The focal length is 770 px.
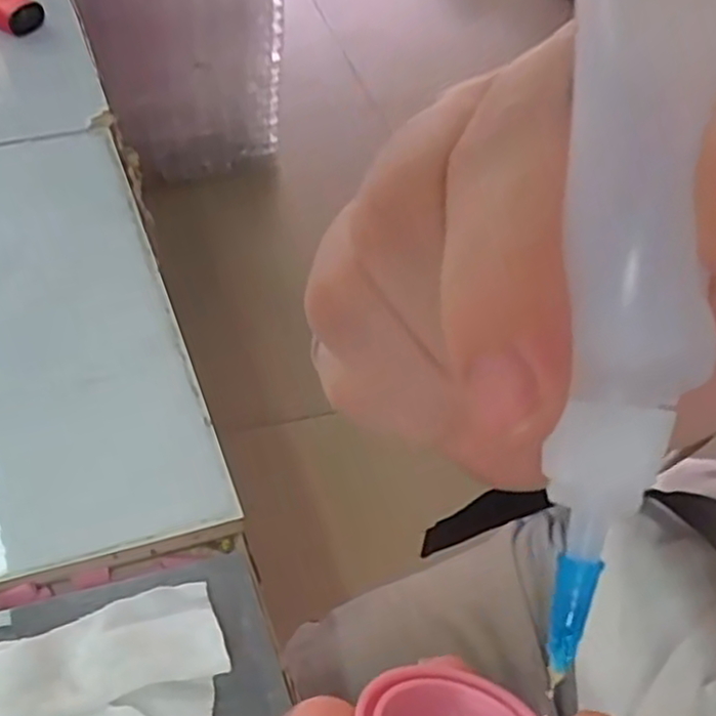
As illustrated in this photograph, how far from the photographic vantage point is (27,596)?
0.626 ft

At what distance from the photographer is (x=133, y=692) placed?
0.551 feet

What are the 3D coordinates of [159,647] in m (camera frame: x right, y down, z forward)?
(-0.049, 0.071, 0.176)

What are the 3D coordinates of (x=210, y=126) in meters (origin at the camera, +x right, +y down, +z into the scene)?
(-0.287, -0.414, 1.557)

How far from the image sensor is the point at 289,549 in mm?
1342

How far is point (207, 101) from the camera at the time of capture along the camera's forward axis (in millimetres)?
1528

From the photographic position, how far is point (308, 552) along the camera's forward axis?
1355 millimetres

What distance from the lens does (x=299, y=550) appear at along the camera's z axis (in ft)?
4.42

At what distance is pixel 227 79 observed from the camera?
152.4 cm

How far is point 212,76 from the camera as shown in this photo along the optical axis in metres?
1.51

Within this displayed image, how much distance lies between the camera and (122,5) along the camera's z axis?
136.3 cm

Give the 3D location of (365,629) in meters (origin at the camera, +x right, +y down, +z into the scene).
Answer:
(0.004, 0.145, 0.393)
